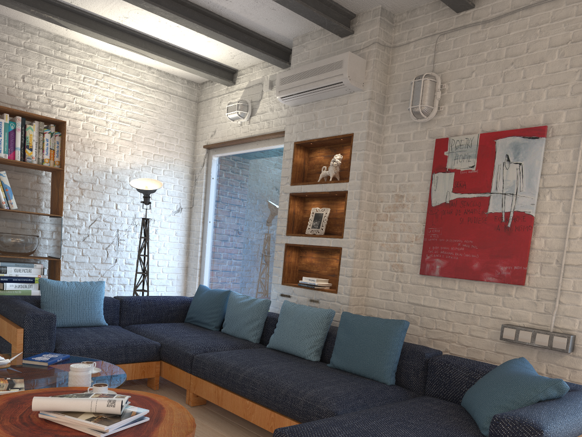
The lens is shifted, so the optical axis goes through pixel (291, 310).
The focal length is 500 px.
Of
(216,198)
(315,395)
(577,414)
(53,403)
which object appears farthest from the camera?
(216,198)

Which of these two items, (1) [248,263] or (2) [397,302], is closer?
(2) [397,302]

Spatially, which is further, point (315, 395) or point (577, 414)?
point (315, 395)

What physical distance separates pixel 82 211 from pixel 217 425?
3.02 meters

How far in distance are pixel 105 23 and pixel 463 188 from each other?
3.39m

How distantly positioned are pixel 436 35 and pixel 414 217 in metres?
1.27

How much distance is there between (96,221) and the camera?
5210 millimetres

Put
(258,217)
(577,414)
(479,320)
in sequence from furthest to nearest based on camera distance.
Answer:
(258,217) > (479,320) > (577,414)

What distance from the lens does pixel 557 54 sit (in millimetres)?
2912

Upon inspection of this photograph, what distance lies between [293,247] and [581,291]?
2372 mm

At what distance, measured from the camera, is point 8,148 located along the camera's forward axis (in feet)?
14.1

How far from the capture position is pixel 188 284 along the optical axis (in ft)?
19.6

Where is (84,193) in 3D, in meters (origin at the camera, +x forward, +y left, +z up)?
(5.09, 2.12, 1.21)

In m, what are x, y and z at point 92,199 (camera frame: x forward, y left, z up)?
(5.15, 2.06, 1.16)

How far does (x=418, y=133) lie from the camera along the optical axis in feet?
11.8

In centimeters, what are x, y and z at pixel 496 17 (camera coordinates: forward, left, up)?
(317, -131, 187)

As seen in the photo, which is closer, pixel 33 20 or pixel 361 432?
pixel 361 432

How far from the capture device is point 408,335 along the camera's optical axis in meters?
3.69

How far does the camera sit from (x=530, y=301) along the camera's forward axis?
304 centimetres

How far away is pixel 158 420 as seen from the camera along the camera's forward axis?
2040 millimetres

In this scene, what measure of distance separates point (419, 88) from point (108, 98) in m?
3.32

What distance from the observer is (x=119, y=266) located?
5.45m

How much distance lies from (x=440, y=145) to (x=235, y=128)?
8.40 feet
